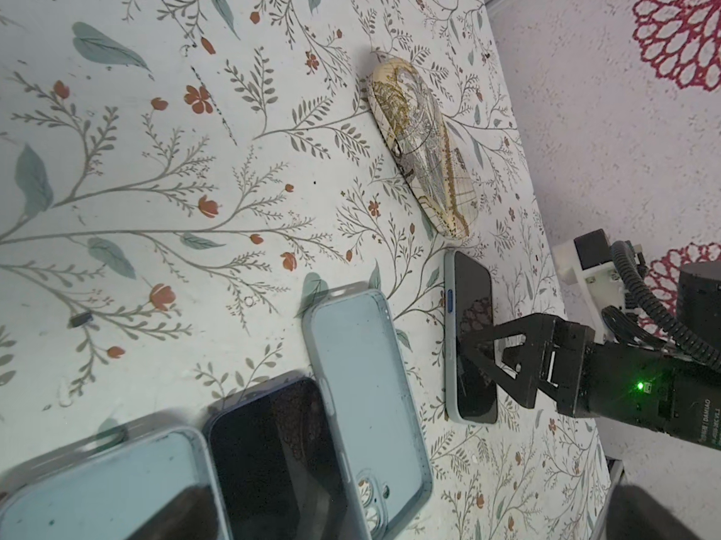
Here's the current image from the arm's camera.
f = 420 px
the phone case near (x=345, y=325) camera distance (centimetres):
28.0
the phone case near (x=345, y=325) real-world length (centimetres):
15.3
